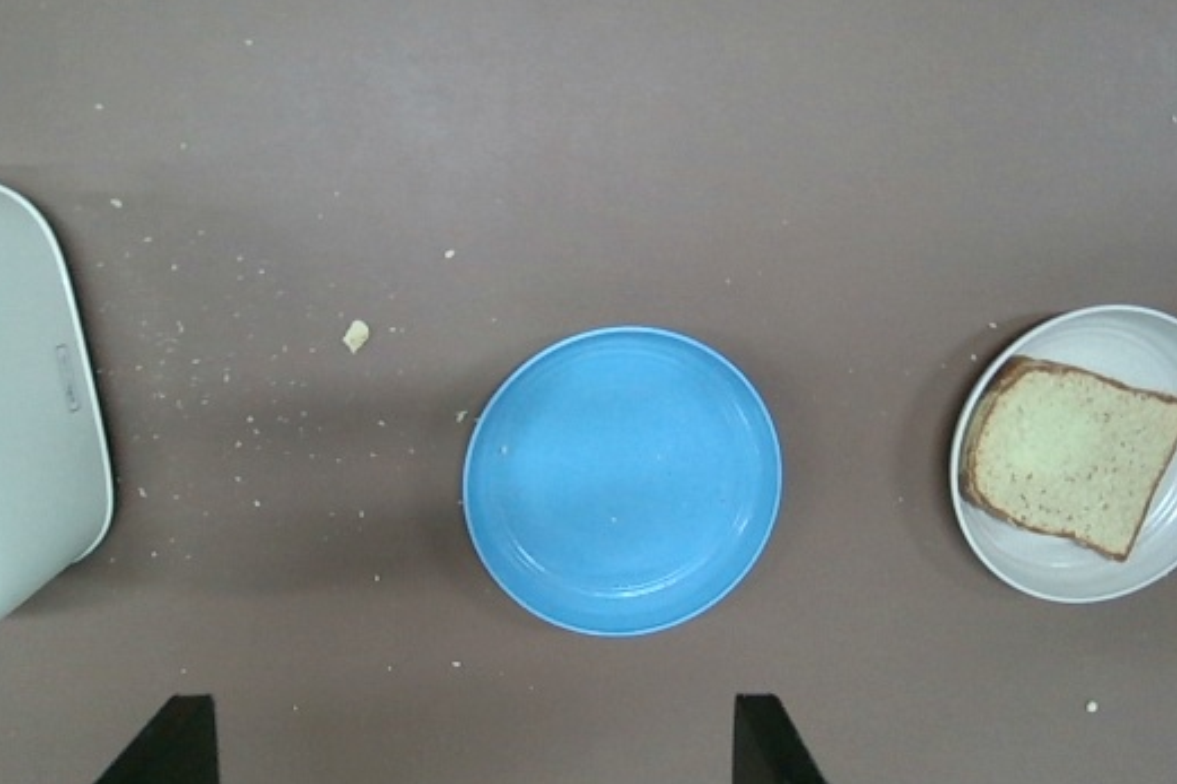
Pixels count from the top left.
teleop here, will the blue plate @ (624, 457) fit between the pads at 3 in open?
no

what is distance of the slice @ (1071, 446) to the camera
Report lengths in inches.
approximately 22.1 in

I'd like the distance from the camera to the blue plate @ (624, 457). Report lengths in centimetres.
approximately 55.6 cm

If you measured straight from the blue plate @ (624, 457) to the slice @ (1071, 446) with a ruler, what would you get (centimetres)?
approximately 29.1 cm

